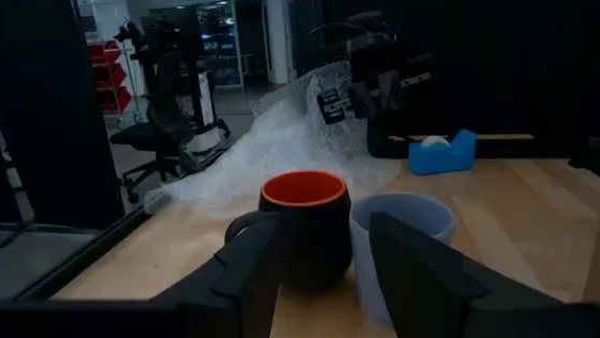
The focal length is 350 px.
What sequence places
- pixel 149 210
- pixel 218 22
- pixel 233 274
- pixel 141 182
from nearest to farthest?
pixel 233 274, pixel 149 210, pixel 141 182, pixel 218 22

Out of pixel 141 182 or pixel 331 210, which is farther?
pixel 141 182

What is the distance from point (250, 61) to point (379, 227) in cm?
505.8

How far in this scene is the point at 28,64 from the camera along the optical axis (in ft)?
5.700

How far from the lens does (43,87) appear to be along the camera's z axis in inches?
69.64

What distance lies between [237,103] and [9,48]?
2963 millimetres

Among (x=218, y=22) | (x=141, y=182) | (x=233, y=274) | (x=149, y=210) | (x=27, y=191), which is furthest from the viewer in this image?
(x=218, y=22)

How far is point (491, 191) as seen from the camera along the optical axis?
1.786 feet

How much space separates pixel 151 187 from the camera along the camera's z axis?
264.3 centimetres

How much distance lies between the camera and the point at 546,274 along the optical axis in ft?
1.165

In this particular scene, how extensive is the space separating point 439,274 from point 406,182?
56.2 centimetres

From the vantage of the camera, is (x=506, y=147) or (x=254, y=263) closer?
(x=254, y=263)

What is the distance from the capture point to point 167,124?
2732mm

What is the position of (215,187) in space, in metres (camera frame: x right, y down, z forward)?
(-0.150, 0.033, 0.602)

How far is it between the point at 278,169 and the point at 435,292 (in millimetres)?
559

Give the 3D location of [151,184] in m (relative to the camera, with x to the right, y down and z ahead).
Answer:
(-1.173, 0.121, 2.682)

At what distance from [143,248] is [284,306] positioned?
0.230 m

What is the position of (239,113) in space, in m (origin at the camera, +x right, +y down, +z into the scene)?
(-0.812, -0.745, 4.581)

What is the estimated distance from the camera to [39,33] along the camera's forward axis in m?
1.667

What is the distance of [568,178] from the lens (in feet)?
1.859

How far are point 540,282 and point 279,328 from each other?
26.4 cm

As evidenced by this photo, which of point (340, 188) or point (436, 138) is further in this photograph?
point (436, 138)

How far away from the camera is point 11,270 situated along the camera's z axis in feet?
5.901
